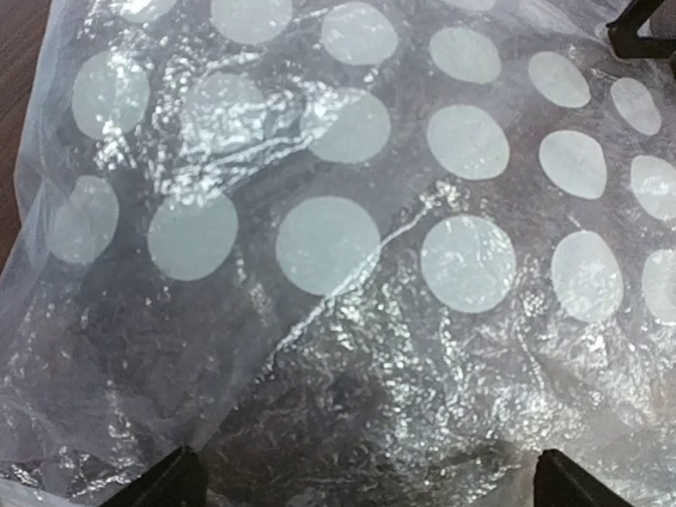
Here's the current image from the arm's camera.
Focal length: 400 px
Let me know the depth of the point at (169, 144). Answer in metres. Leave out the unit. 0.124
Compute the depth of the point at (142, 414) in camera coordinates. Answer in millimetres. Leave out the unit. 100
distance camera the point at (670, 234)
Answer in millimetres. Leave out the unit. 118
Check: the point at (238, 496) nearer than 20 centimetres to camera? yep
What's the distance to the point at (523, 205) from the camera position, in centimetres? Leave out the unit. 11.9
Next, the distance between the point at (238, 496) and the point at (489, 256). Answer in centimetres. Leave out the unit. 10.0
